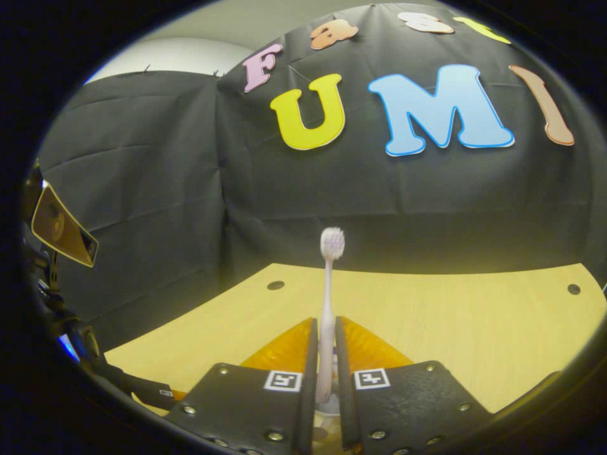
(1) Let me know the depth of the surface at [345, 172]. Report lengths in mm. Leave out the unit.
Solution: 614
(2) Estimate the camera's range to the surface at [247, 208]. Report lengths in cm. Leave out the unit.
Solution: 94.7
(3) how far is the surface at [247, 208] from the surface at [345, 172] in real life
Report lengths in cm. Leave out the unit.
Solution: 52.9
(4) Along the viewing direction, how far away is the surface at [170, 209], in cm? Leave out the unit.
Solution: 85.3
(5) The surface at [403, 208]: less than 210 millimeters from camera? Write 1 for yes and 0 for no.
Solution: 0
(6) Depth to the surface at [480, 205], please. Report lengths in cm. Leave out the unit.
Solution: 35.4
